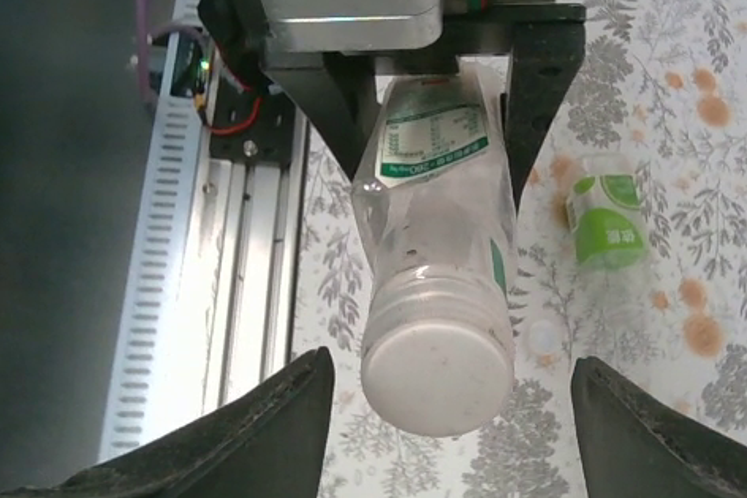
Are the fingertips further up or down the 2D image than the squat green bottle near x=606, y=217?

In the 2D image, the fingertips appear further down.

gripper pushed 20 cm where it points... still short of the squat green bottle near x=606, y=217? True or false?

true

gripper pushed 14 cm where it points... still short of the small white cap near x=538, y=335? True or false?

true

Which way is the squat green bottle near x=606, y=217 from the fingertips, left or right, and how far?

Probably 13.0 cm to the right.

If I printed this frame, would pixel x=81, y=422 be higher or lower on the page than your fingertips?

In the frame, pixel x=81, y=422 appears lower than the fingertips.

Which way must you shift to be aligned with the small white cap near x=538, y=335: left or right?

The small white cap near x=538, y=335? right.

